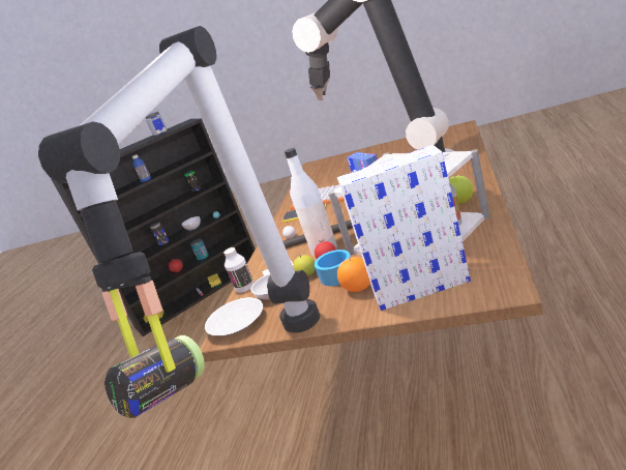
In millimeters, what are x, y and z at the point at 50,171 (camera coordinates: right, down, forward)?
(-334, -81, 652)

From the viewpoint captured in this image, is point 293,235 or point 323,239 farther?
point 293,235

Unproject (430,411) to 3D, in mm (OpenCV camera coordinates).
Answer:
(405, 606, 1755)

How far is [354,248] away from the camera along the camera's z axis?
4.476 ft

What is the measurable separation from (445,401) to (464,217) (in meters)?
0.77

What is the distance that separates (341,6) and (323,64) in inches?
8.27

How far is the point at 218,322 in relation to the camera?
49.28 inches

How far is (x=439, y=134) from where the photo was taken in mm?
1649

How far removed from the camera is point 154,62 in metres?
0.80

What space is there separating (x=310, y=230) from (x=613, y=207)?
1.89 m

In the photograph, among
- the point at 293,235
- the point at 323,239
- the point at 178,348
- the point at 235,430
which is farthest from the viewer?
the point at 235,430

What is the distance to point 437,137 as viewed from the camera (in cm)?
163.8

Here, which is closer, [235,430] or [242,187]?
[242,187]

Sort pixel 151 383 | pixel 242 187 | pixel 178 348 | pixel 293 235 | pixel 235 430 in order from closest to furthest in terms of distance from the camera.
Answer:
pixel 151 383, pixel 178 348, pixel 242 187, pixel 293 235, pixel 235 430

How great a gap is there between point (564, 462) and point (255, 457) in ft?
3.29

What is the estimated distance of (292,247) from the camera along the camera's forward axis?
1523 millimetres

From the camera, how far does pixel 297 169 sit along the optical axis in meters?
1.33

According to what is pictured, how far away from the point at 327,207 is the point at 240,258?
0.47 m

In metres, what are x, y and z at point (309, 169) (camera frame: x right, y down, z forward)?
(-0.013, -0.278, 2.174)

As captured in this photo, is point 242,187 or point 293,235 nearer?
point 242,187

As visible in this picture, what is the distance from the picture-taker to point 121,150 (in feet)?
8.94

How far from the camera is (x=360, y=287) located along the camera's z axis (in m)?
1.16

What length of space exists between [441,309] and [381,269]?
143mm
